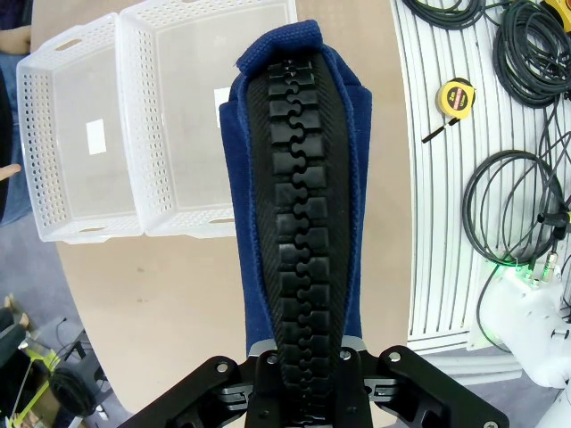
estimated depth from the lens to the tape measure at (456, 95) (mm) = 450
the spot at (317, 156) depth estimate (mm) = 73
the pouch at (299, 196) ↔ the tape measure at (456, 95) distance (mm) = 505
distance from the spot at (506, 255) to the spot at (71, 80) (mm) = 836
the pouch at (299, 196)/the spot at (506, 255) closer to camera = pouch at (299, 196)
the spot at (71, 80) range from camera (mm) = 401
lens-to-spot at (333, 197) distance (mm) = 75
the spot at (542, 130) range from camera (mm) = 475
